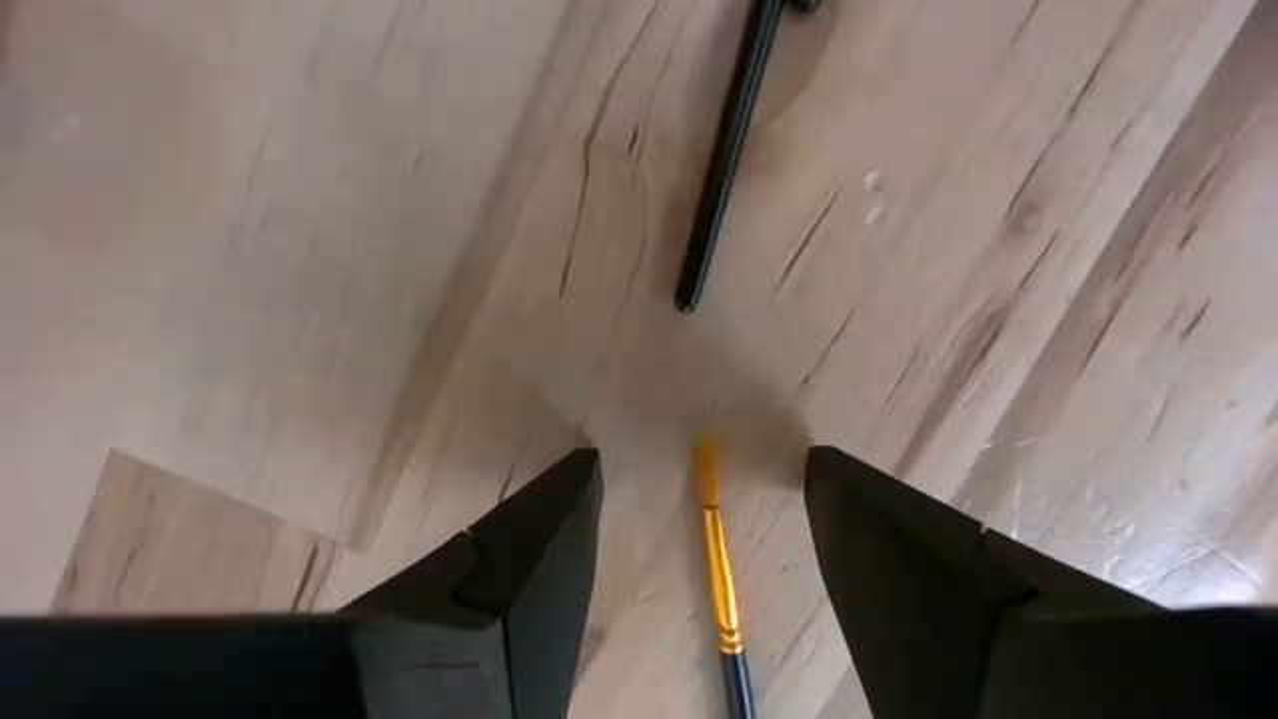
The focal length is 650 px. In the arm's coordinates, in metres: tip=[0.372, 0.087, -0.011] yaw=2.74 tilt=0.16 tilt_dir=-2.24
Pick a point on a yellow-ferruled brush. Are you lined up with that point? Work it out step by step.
Yellow-ferruled brush: pixel (713, 576)
Where the gripper would land: (714, 469)
Gap right in the image ≈ 0.001 m
Gap up in the image ≈ -0.019 m
Image right, in the arm's axes = (cos(yaw), sin(yaw)) = (cos(2.74), sin(2.74)) = (-0.920, 0.391)
Image up, in the arm's axes = (-sin(yaw), cos(yaw)) = (-0.391, -0.920)
Move = gap right × image right + gap up × image up = 0.001 × (-0.920, 0.391) + (-0.019) × (-0.391, -0.920) = (0.007, 0.018) m
New position = tip + move = (0.372, 0.087) + (0.007, 0.018) = (0.379, 0.105) m
Distance to move = √(0.007² + 0.018²) = 0.019 m
Lined up (within 0.02 m)? 0.019 < 0.02, so yes
